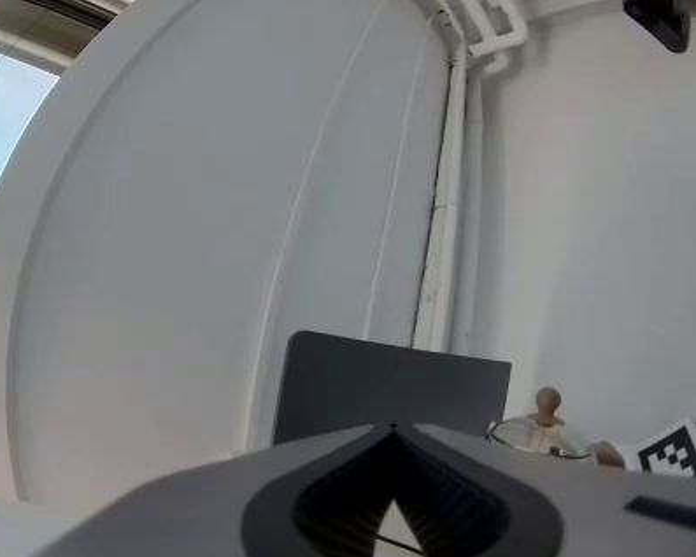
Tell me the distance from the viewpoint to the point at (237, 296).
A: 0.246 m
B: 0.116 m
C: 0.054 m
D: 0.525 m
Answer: D
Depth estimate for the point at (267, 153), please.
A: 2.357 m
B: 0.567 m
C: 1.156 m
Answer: B
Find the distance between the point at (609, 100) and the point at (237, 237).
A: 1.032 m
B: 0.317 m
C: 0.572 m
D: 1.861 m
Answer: D
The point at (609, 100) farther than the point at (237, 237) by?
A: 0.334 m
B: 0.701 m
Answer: A
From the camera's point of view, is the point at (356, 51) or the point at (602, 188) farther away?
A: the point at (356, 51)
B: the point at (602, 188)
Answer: B
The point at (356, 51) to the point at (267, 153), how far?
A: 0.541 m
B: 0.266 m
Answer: A
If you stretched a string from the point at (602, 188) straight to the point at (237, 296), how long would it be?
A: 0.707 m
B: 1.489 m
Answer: B
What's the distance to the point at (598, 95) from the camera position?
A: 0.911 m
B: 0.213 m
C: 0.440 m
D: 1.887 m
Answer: A
